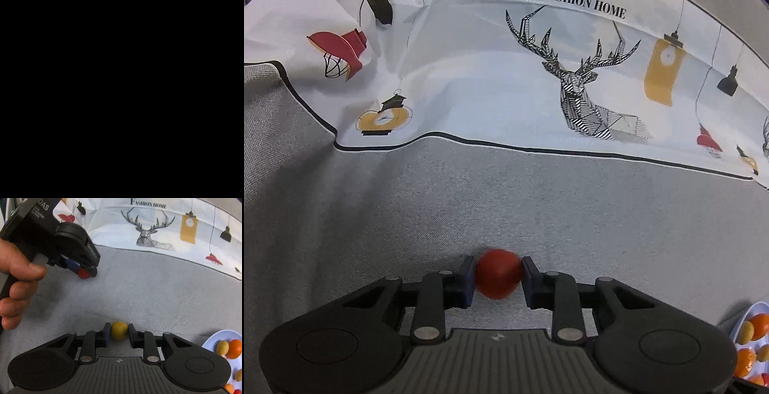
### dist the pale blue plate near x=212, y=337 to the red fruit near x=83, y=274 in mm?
267

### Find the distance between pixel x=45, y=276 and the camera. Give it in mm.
251

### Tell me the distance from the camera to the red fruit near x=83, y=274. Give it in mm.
222

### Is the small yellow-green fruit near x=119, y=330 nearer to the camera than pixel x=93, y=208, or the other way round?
small yellow-green fruit near x=119, y=330

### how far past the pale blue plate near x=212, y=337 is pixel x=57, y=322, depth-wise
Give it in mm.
49

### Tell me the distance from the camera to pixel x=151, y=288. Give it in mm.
220

